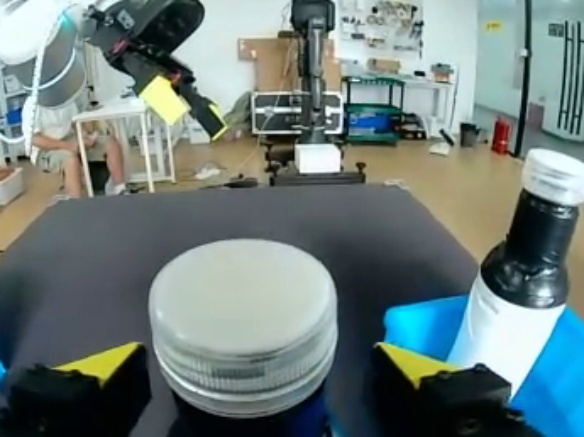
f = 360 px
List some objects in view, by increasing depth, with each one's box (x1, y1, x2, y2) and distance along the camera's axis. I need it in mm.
red fire extinguisher: [491, 119, 511, 154]; 3598 mm
cardboard box: [239, 37, 340, 91]; 3782 mm

